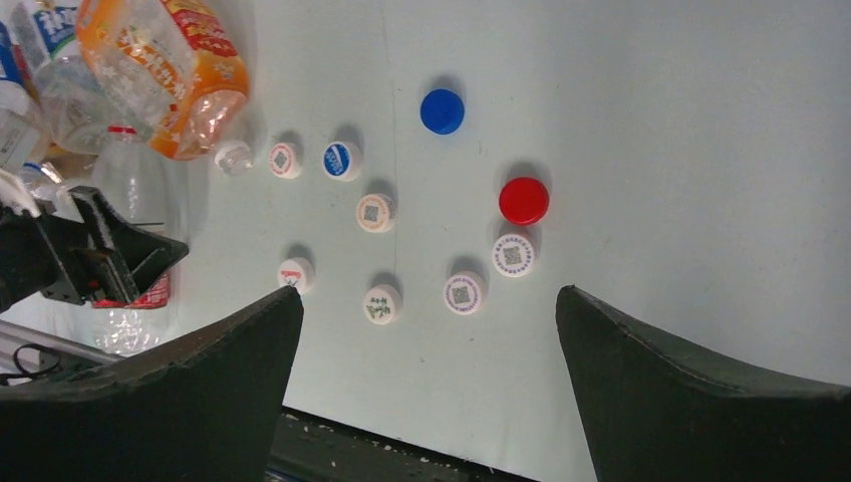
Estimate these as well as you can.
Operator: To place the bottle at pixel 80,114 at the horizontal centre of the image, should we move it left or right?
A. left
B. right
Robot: B.
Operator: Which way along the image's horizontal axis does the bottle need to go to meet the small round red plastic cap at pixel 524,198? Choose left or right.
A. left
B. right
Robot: B.
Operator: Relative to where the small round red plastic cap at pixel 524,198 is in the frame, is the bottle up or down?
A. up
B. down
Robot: A.
